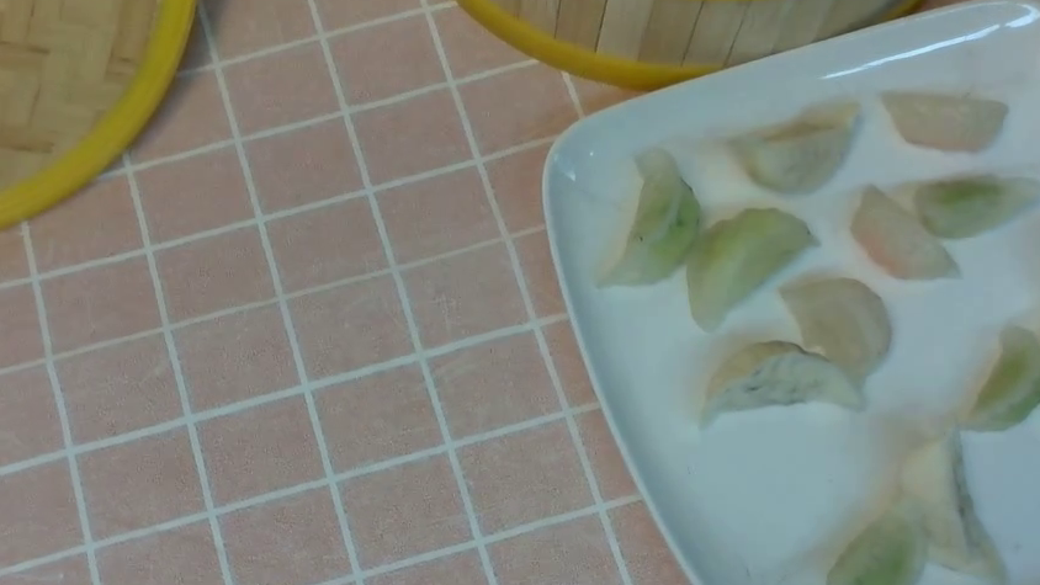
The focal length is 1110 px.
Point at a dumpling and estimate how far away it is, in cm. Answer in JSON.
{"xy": [747, 248], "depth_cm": 42.3}
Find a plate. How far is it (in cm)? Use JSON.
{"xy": [769, 484], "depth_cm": 40.9}
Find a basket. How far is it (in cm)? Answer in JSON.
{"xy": [637, 35], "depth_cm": 44.3}
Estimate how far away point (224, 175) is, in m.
0.467
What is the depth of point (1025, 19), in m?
0.446
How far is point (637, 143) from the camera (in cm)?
44.6
